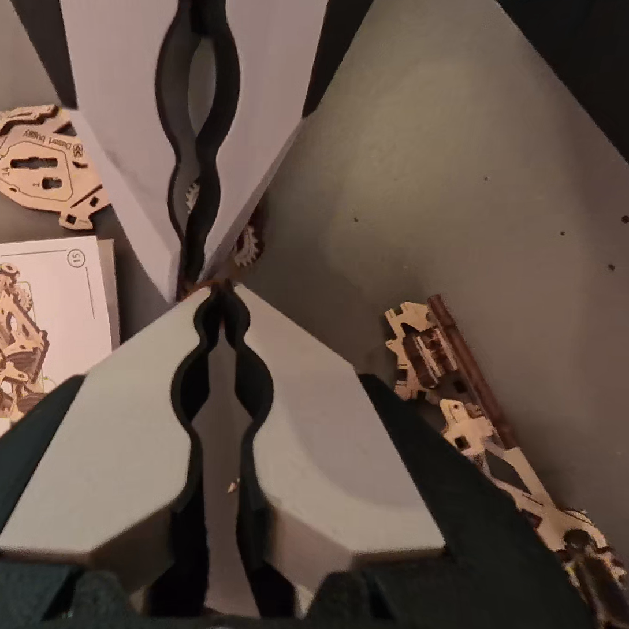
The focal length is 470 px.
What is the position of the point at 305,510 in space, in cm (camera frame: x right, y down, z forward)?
(-0.2, 2.9, 6.8)

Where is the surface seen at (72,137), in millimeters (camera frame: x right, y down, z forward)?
(-95, -68, 168)

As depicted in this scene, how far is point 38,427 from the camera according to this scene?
0.073m

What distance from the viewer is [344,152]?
0.188 m

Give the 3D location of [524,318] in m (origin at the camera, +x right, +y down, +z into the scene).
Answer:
(0.074, 0.002, 0.191)

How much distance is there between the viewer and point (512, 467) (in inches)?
7.07

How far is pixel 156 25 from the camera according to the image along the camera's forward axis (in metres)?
0.098

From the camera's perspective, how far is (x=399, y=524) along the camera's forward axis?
0.226 feet

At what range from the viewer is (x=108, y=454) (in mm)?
71

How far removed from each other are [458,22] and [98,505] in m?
0.213

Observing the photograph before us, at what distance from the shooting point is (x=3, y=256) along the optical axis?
0.472 ft

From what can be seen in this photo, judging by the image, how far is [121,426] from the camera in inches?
3.01

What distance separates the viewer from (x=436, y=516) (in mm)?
71

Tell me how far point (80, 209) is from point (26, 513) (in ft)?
0.446
